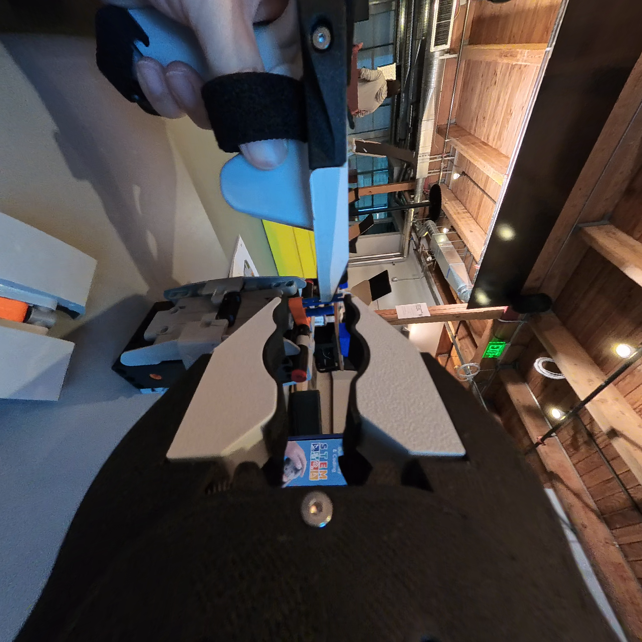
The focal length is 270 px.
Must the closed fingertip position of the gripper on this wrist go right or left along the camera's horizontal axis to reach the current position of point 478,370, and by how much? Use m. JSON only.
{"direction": "right", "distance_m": 2.655}

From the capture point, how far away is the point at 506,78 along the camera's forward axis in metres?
4.152

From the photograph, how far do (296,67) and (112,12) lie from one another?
81mm

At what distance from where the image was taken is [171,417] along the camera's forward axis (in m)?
0.072

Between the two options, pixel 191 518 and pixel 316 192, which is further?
pixel 316 192

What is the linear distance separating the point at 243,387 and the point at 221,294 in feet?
0.329

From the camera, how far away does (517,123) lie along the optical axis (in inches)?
156.91

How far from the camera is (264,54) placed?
0.117 metres

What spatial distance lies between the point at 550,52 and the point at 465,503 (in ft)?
10.504

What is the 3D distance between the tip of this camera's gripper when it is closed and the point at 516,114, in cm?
568.5

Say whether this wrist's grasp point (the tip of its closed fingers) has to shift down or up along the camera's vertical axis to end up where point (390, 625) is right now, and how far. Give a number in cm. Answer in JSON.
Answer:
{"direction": "down", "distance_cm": 5.6}

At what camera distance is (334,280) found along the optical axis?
0.140m

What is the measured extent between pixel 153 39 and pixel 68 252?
10.0 centimetres

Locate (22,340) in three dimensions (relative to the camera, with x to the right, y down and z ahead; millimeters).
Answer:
(-109, 7, 98)

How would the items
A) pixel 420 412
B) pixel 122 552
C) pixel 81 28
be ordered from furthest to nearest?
1. pixel 81 28
2. pixel 420 412
3. pixel 122 552

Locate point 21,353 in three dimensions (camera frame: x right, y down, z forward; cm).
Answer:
(-10.9, 1.2, 9.7)

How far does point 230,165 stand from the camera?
0.121m

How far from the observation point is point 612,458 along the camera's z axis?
2864mm

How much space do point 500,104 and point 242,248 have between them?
604.3 cm

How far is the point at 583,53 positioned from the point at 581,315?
250.9cm

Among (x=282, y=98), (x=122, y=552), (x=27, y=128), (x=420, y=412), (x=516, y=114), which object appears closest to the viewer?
(x=122, y=552)

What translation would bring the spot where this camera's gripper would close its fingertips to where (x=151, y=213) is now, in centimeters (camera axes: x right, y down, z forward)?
(-12.2, -6.5, 4.3)

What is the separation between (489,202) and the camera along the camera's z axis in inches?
193.02

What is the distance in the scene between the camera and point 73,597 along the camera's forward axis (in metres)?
0.043

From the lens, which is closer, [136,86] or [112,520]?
[112,520]

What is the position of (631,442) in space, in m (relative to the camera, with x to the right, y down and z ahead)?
(2.790, 1.090, 2.423)

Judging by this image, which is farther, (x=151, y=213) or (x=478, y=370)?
(x=478, y=370)
